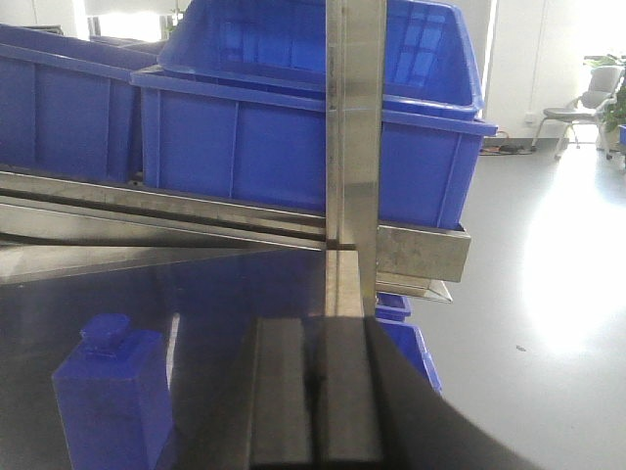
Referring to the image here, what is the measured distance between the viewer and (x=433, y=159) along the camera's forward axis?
24.83 inches

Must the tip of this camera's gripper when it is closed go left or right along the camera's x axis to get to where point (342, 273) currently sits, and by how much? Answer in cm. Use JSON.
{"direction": "right", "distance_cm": 3.2}

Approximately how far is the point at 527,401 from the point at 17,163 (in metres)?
1.391

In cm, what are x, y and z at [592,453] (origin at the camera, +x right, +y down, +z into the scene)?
(69.7, 58.8, 121.5)

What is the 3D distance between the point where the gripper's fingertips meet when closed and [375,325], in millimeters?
17

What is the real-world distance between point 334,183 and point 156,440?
362 millimetres

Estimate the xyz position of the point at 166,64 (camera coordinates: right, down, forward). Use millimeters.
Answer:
(-193, -204, 642)

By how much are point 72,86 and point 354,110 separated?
398 millimetres

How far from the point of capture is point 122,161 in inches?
27.78

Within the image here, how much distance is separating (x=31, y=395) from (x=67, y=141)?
1.460 ft

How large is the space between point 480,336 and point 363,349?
1759 millimetres

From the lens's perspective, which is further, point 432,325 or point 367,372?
point 432,325

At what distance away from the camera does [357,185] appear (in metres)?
0.572

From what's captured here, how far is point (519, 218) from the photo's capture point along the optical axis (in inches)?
113.11

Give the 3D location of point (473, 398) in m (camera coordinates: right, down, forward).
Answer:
(0.466, 0.521, 1.414)

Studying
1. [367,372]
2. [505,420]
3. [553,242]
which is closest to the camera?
[367,372]

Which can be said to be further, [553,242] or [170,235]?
[553,242]

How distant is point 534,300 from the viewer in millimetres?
1962

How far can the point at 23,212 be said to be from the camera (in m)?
0.611

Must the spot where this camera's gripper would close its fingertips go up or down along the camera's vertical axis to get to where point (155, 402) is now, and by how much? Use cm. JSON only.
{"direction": "down", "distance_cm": 7.4}

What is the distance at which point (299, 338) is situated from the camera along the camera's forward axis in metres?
0.105

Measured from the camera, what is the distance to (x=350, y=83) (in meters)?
0.538

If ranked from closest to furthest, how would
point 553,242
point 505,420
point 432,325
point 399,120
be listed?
1. point 399,120
2. point 505,420
3. point 432,325
4. point 553,242

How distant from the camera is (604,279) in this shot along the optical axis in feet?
7.007

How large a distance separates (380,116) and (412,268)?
0.715 feet

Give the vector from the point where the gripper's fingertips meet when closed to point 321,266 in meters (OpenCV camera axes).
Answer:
(0.009, 0.024, 0.426)

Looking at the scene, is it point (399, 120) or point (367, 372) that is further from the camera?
point (399, 120)
